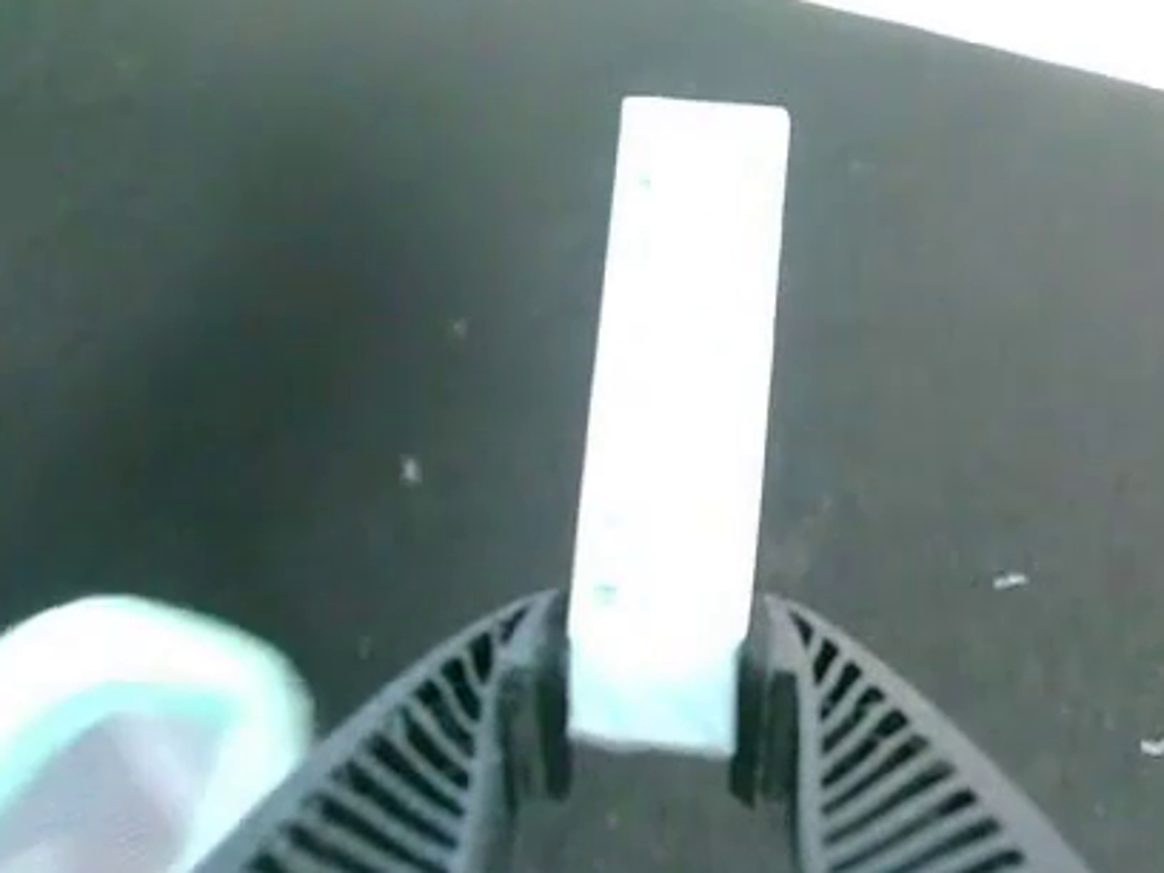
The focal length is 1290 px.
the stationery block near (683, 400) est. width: 19 mm.
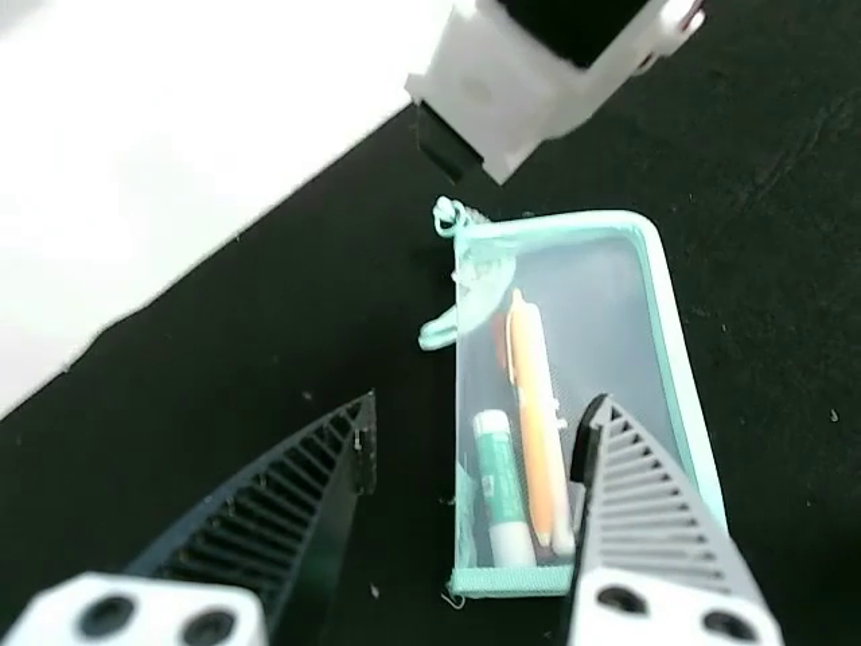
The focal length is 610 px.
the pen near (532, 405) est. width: 20 mm.
